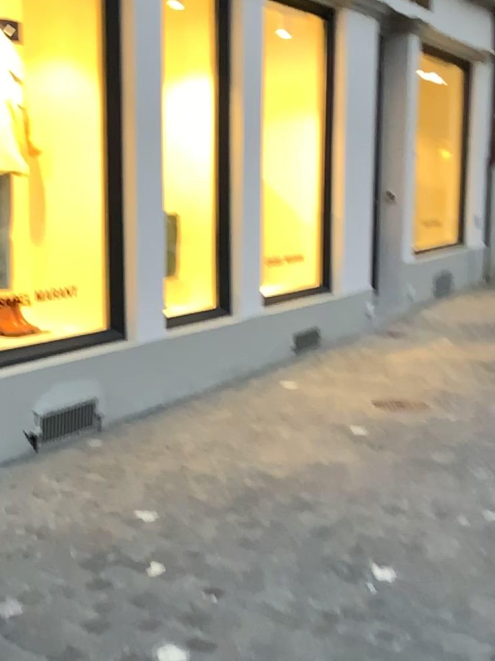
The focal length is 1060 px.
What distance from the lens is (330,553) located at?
12.4 feet

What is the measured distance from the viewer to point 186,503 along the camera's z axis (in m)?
4.26

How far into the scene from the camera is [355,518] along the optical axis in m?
4.17

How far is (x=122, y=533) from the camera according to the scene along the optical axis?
392 cm

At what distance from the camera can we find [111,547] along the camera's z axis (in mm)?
3762

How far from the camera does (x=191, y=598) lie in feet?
11.0
